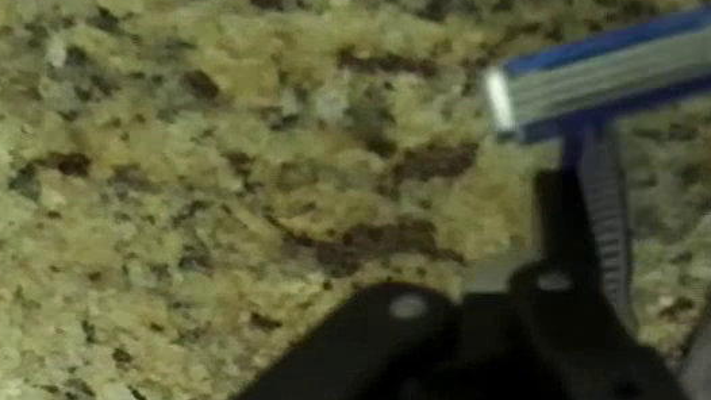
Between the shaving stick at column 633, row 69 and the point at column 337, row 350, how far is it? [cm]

About 6.6 cm.

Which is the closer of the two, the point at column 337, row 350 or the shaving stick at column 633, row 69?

The point at column 337, row 350.

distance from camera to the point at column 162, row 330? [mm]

About 236 mm.

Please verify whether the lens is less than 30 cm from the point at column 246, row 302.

Yes.

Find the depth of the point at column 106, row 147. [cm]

About 20.5 cm.

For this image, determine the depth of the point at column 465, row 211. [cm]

About 19.9 cm.

